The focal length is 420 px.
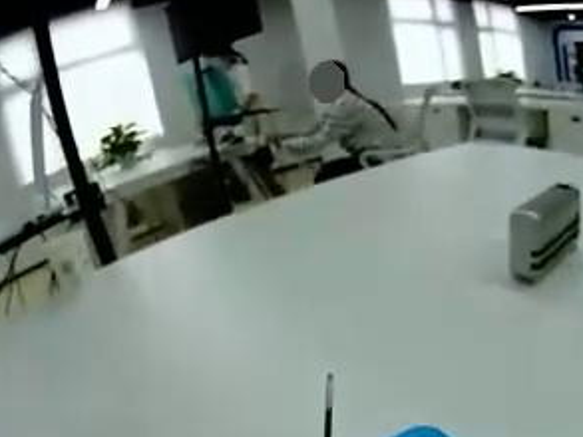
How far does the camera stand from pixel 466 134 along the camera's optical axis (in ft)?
9.382

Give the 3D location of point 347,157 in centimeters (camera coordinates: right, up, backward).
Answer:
(27.8, 31.5, -212.8)

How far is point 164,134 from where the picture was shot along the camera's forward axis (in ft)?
13.837

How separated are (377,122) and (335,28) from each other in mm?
1986

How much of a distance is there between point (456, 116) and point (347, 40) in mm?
1455

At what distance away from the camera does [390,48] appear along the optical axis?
4051 millimetres

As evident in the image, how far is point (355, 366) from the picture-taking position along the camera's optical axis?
27.4cm

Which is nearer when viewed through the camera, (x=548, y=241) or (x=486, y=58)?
(x=548, y=241)

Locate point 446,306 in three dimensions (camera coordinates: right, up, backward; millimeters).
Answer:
(128, -70, -324)

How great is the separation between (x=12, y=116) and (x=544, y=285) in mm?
4360

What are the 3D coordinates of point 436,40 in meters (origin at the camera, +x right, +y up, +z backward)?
(1.910, 2.564, -5.232)

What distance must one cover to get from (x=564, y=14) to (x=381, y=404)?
7.438 meters

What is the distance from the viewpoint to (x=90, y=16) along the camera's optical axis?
3.615 m

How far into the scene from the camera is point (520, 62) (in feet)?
18.843

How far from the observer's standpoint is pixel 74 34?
356.5cm

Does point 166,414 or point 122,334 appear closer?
point 166,414

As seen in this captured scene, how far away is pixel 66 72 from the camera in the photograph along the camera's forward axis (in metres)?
3.597

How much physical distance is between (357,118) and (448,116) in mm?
1161

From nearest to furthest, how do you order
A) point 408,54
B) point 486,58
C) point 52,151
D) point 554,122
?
point 554,122, point 52,151, point 408,54, point 486,58

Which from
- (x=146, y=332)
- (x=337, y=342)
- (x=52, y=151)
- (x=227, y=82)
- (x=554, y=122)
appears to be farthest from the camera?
(x=52, y=151)

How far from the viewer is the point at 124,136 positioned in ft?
9.556

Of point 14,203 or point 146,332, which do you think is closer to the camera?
point 146,332

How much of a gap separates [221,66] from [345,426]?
169.9cm
